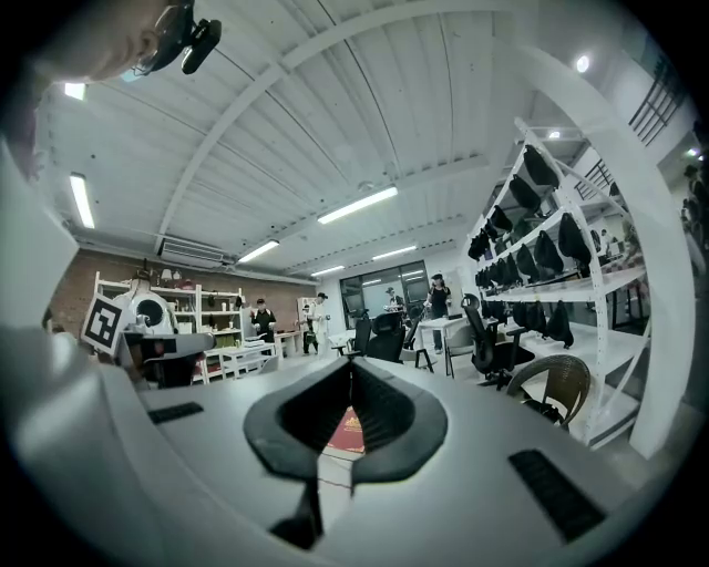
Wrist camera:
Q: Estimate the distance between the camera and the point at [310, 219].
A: About 2.83 m
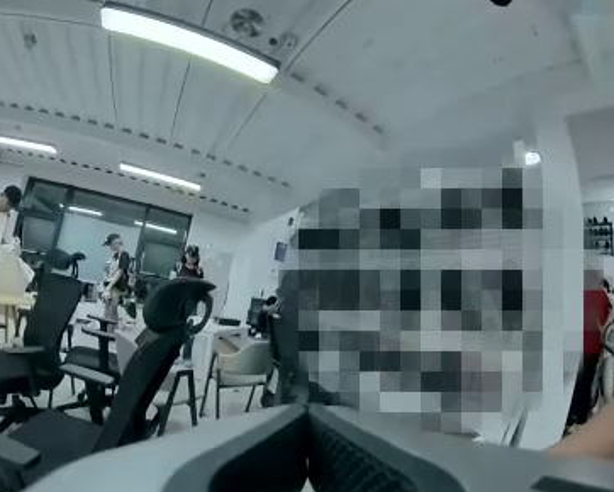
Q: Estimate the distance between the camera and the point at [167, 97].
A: About 2.32 m
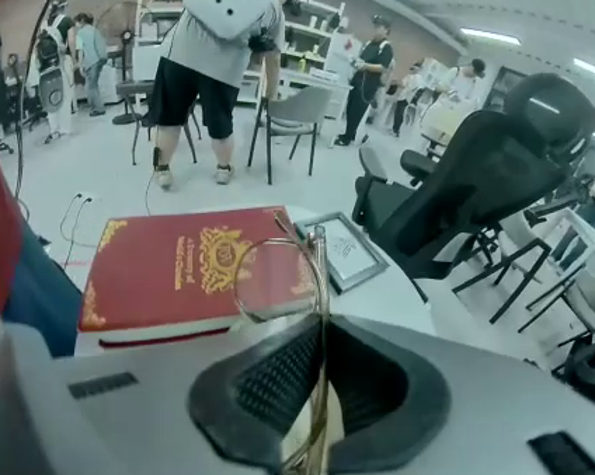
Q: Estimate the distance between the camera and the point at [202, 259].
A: About 0.26 m
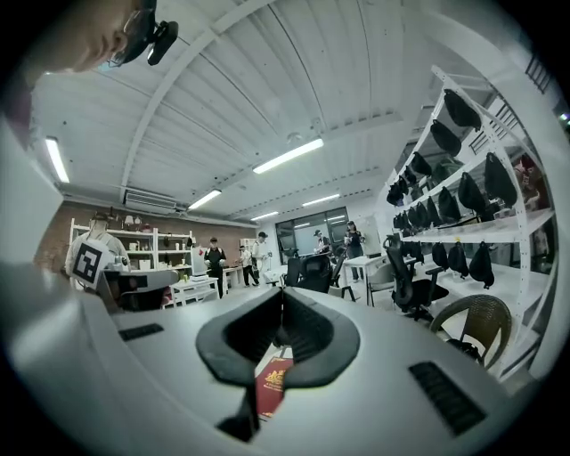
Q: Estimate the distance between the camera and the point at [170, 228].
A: About 3.42 m
